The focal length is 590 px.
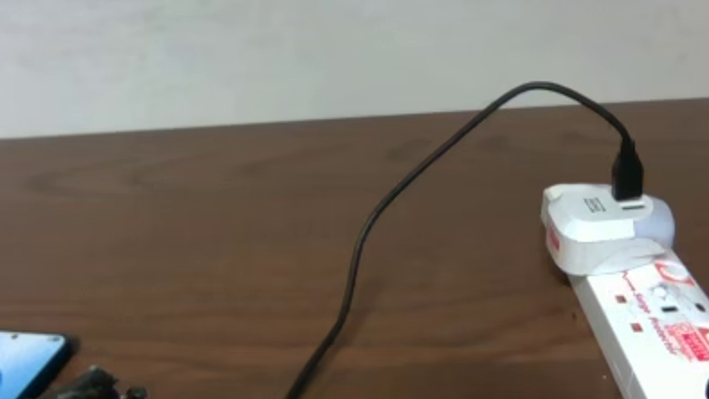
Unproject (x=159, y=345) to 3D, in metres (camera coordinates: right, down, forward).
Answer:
(-0.115, 0.087, 0.357)

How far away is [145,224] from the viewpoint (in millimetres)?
479

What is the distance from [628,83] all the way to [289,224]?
1.269 ft

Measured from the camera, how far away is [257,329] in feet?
1.181

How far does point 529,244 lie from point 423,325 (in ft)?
0.358

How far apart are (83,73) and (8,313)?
299 millimetres

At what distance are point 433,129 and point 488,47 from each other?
98 mm

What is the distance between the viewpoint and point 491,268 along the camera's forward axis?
386 millimetres

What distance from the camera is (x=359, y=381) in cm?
31.5

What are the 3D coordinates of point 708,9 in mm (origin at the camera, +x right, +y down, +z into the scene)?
(347, -186, 548)

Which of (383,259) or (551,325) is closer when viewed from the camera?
(551,325)

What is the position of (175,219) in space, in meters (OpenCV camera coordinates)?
(-0.142, 0.016, 0.480)

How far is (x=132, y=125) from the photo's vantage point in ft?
2.105

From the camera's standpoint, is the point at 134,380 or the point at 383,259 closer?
the point at 134,380

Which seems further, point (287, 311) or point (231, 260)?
point (231, 260)

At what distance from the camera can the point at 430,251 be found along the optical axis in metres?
0.410

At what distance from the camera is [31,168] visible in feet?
1.937

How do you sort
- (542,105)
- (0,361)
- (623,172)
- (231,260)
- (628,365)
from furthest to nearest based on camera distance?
(542,105)
(231,260)
(0,361)
(623,172)
(628,365)

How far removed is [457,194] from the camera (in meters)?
0.475

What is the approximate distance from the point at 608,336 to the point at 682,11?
0.405 m

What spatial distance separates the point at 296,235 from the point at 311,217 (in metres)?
0.024

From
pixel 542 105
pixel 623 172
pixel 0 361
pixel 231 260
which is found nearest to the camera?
pixel 623 172

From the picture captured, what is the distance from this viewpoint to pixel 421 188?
48.7 centimetres
